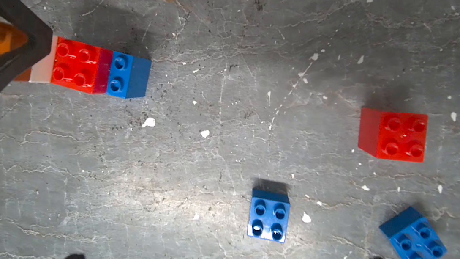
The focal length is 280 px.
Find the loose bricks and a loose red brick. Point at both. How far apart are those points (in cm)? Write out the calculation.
Loose bricks: pixel (269, 215), depth ≈ 23.0 cm
Loose red brick: pixel (394, 136), depth ≈ 19.9 cm
Gap across the image ≈ 10.4 cm
Depth gap = 23.0 - 19.9 = 3.1 cm
Total distance = sqrt(gap across the image^2 + depth gap^2) = sqrt(10.4^2 + 3.1^2) = 10.9 cm
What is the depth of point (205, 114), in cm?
25.1
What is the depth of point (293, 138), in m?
0.245
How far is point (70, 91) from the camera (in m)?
0.261
